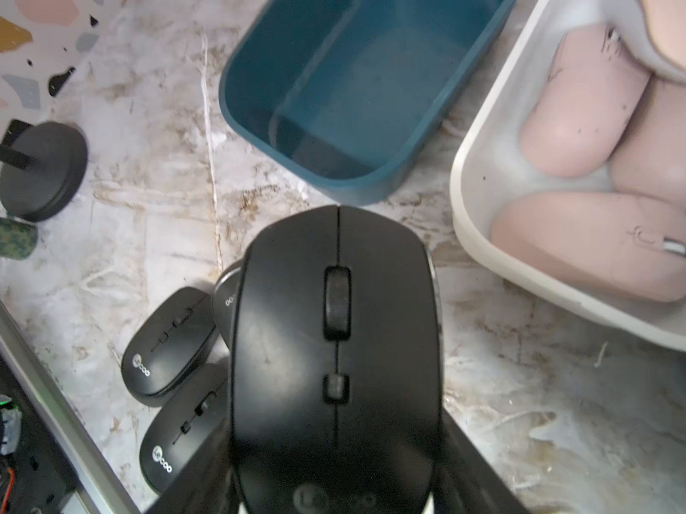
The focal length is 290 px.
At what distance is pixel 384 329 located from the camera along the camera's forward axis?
70 mm

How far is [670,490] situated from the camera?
17.4 centimetres

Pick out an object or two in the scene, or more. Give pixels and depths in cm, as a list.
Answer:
- black mouse [335, 334]: 6.9 cm

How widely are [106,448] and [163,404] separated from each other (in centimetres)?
8.0

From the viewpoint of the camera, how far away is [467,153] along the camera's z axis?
0.17 m

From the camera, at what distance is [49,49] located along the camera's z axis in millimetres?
381

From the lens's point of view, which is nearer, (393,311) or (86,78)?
(393,311)

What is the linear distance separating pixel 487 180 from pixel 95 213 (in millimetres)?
393

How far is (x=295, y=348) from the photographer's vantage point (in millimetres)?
68

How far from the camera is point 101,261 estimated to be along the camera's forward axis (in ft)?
0.96

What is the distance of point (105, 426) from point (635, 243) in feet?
1.38

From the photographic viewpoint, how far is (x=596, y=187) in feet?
0.69

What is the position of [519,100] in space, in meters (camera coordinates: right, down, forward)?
(0.135, -0.112, 0.223)

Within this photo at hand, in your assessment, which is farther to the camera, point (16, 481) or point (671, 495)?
point (16, 481)

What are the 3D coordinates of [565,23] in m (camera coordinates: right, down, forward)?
(0.169, -0.166, 0.222)

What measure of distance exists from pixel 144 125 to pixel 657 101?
0.45 m

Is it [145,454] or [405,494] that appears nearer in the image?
[405,494]

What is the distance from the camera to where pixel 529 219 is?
0.628 feet
